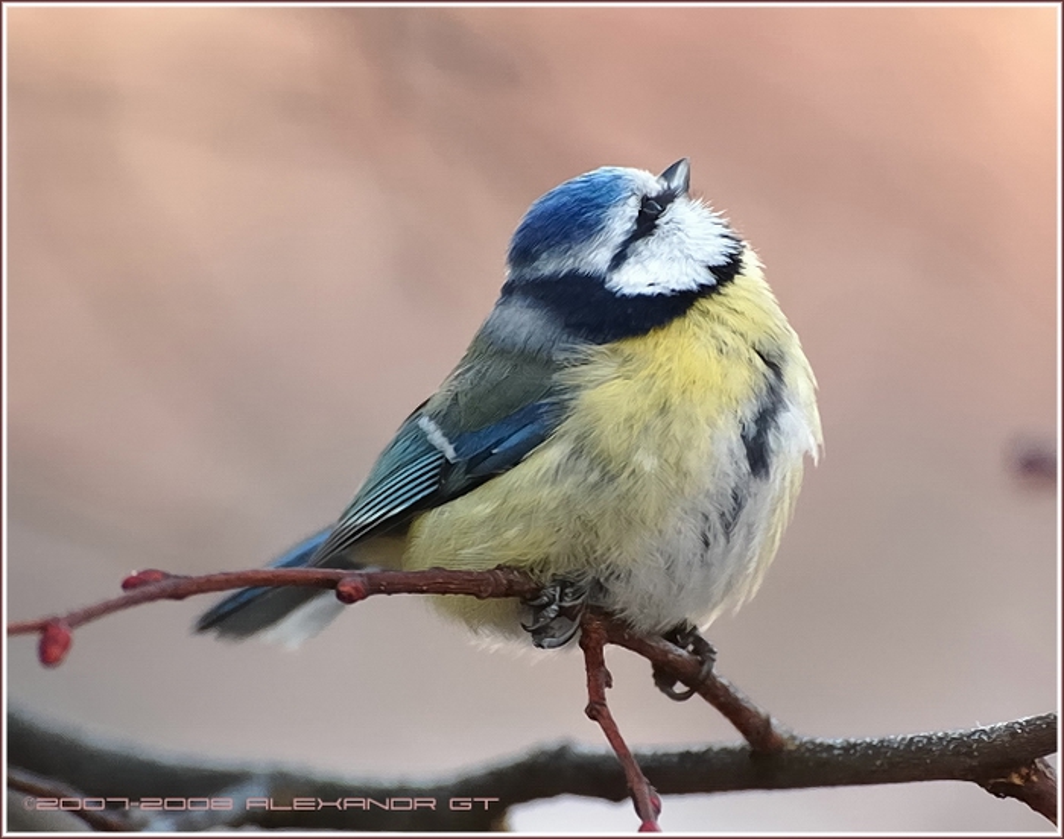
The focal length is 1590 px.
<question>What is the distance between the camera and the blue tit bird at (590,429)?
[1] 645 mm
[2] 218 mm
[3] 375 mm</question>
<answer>[2]</answer>
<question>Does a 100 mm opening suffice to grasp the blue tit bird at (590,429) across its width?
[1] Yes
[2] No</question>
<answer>[1]</answer>
